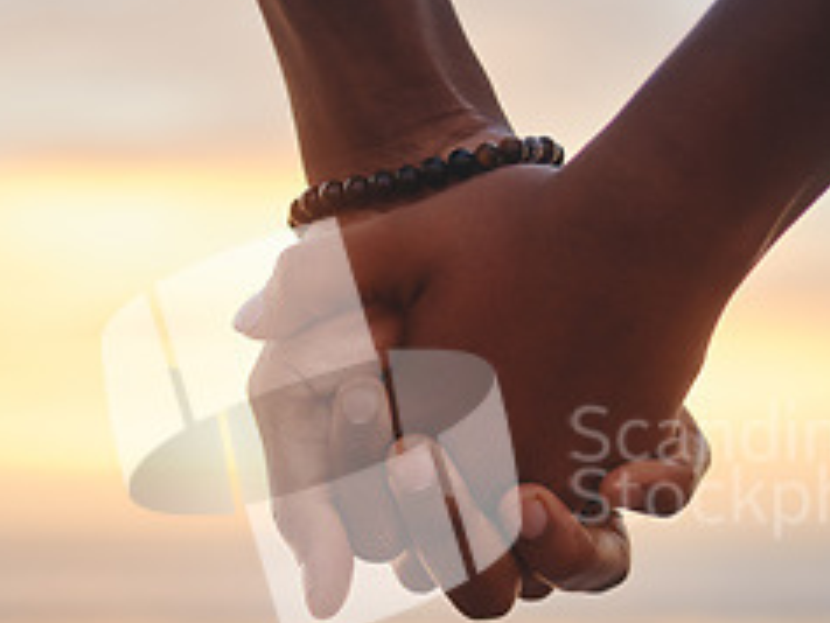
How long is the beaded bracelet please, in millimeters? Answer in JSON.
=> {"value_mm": 68}
